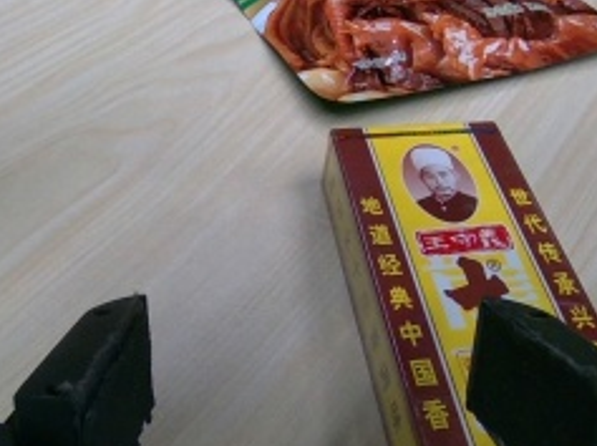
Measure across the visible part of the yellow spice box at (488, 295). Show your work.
Actual span: about 6.1 cm
Endpoints: (358, 330), (572, 274)
Apparent span = sqrt((572 - 358)^2 + (330 - 274)^2) = 221 px
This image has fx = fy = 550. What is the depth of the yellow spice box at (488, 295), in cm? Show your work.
Depth = focal length * actual span / apparent span = 550 * 6.1 / 221 = 15.2 cm
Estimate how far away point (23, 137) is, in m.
0.203
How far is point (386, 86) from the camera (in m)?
0.220
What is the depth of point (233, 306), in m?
0.169
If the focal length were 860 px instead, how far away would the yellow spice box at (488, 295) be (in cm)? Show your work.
Depth = focal length * actual span / apparent span = 860 * 6.1 / 221 = 23.7 cm
